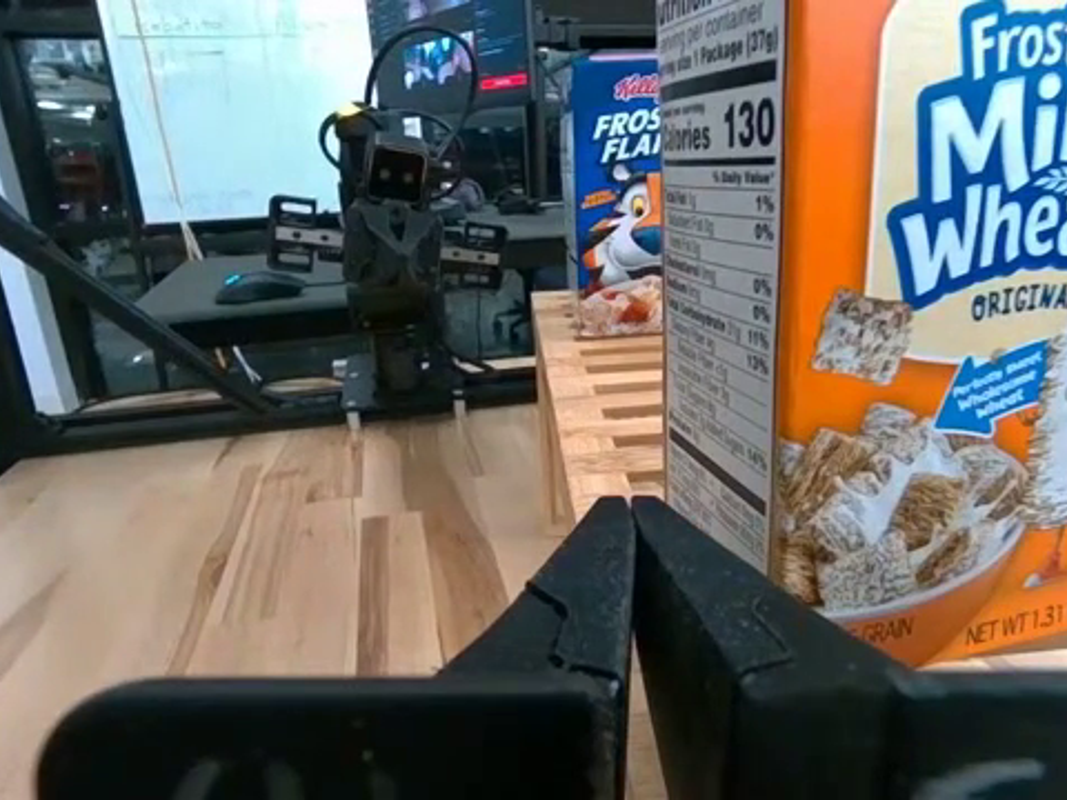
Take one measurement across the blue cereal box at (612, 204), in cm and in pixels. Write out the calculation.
Real size ~ 12.0 cm
Opposite edges: (609, 56), (616, 334)
Size in pixels = sqrt((616 - 609)**2 + (334 - 56)**2) = 278 px
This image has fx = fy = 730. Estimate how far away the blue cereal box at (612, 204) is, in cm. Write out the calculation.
Depth = focal length * real size / size in pixels = 730 * 12.0 / 278 = 31.5 cm
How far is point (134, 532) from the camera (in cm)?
53.4
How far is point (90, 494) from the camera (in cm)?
60.1
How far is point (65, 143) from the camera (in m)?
2.91
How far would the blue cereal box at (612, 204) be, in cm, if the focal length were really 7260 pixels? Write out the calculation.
Depth = focal length * real size / size in pixels = 7260 * 12.0 / 278 = 313.4 cm
